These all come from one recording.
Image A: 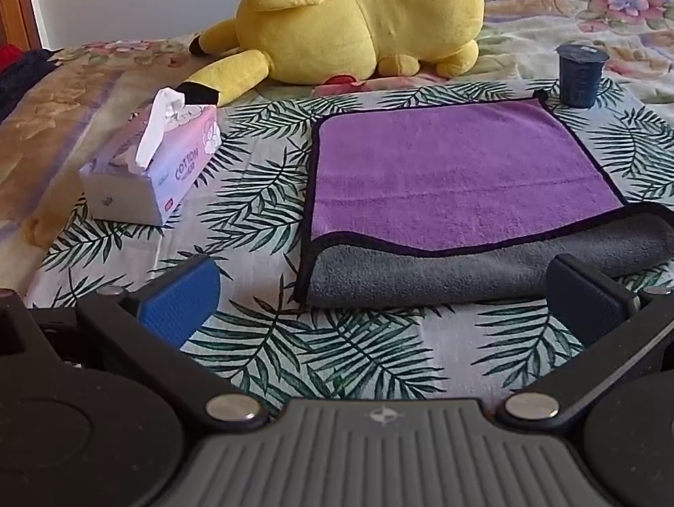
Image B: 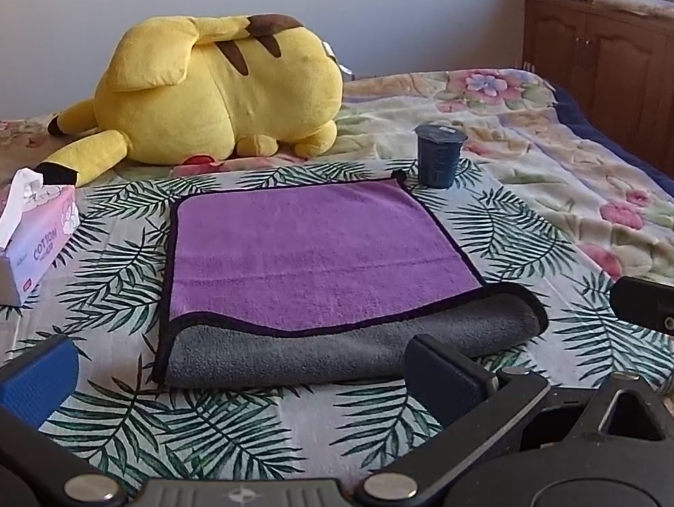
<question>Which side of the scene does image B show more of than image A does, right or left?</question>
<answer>Right.</answer>
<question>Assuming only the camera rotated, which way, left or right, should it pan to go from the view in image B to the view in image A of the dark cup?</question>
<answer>Left.</answer>
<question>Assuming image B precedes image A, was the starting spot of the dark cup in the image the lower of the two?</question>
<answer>Yes.</answer>
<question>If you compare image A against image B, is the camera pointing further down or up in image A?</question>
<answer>Down.</answer>
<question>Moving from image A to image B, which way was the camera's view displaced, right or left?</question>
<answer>Right.</answer>
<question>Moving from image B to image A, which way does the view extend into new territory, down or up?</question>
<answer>Down.</answer>
